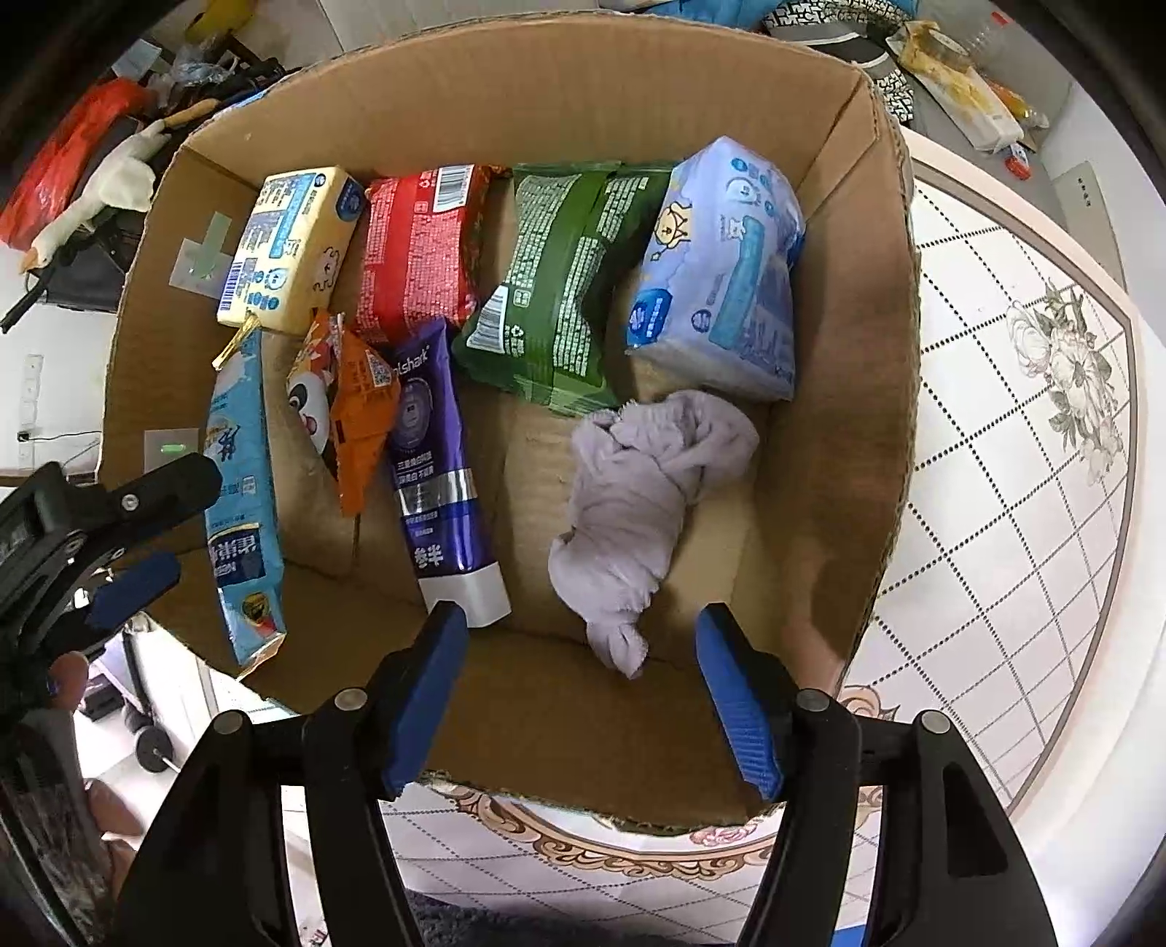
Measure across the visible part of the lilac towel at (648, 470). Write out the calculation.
Actual size ≈ 9.3 cm
Edges: (575, 611), (690, 391)
Size in the image = √((690 − 575)² + (611 − 391)²) = 248 px
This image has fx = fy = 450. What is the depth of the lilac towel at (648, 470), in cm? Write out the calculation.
Depth = focal length × actual size ÷ size in the image = 450 × 9.3 ÷ 248 = 16.9 cm
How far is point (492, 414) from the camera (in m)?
0.203
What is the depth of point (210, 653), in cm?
12.5
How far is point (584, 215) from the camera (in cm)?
14.5
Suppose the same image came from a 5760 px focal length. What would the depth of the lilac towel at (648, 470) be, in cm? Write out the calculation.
Depth = focal length × actual size ÷ size in the image = 5760 × 9.3 ÷ 248 = 216.0 cm
